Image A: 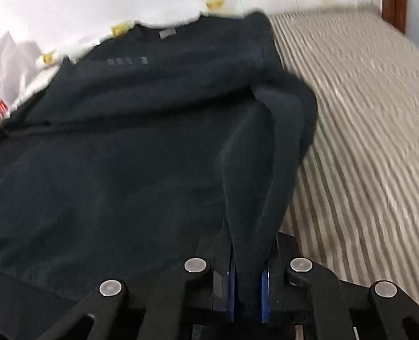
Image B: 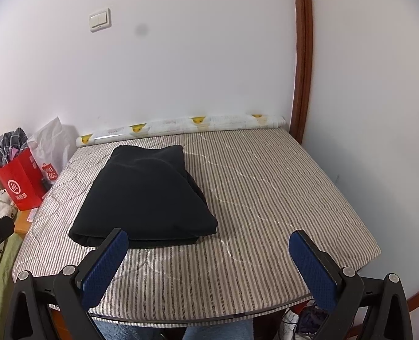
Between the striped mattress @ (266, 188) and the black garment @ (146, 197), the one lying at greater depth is the striped mattress.
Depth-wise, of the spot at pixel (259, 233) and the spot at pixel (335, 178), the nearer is the spot at pixel (259, 233).
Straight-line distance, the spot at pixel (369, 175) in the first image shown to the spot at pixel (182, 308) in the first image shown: 21.7 cm.
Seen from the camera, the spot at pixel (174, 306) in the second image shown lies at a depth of 26.0 cm.
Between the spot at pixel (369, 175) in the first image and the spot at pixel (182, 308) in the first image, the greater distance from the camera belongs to the spot at pixel (369, 175) in the first image.
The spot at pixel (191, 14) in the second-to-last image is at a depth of 58.8 cm.
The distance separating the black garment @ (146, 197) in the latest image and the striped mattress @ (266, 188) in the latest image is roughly 30.2 cm.
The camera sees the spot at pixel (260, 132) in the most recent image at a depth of 74.6 cm.
